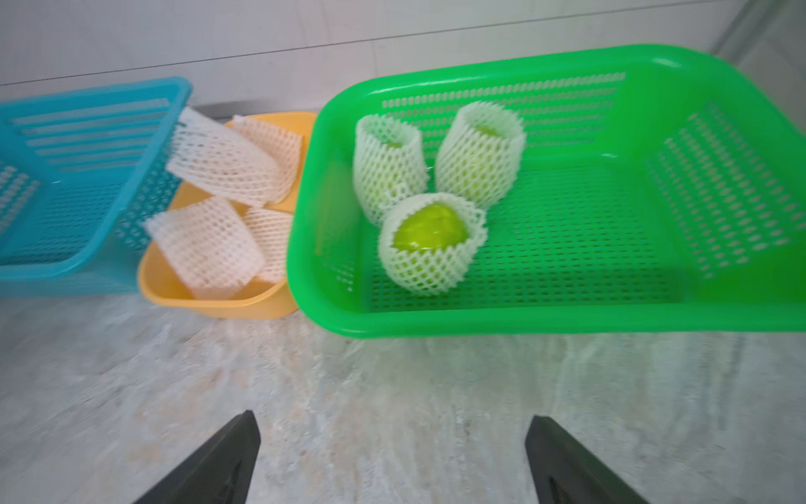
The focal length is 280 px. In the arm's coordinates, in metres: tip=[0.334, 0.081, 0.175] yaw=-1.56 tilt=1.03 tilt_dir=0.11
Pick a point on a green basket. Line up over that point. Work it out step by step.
Green basket: pixel (545, 325)
Going straight down, the gripper lands at: (421, 445)
Error right in the image ~ 0.081 m
Error up in the image ~ 0.054 m
Image right, in the arm's axes = (cos(yaw), sin(yaw)) = (cos(-1.56), sin(-1.56)) = (0.011, -1.000)
Image up, in the arm's axes = (-sin(yaw), cos(yaw)) = (1.000, 0.011)
Move = error right * image right + error up * image up = 0.081 * (0.011, -1.000) + 0.054 * (1.000, 0.011) = (0.055, -0.080) m
New position = tip + move = (0.334, 0.081) + (0.055, -0.080) = (0.389, 0.001) m
Distance to move = sqrt(0.055**2 + (-0.080)**2) = 0.097 m
Lined up before the move (within 0.02 m)? 0.097 >= 0.02, so no
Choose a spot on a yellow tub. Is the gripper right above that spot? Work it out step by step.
Yellow tub: pixel (227, 308)
Going straight down, the gripper lands at: (421, 445)
Error right in the image ~ -0.155 m
Error up in the image ~ 0.089 m
Image right, in the arm's axes = (cos(yaw), sin(yaw)) = (cos(-1.56), sin(-1.56)) = (0.011, -1.000)
Image up, in the arm's axes = (-sin(yaw), cos(yaw)) = (1.000, 0.011)
Move = error right * image right + error up * image up = -0.155 * (0.011, -1.000) + 0.089 * (1.000, 0.011) = (0.087, 0.156) m
New position = tip + move = (0.334, 0.081) + (0.087, 0.156) = (0.421, 0.237) m
Distance to move = sqrt(0.087**2 + 0.156**2) = 0.179 m
Lined up (within 0.02 m)? 0.179 >= 0.02, so no
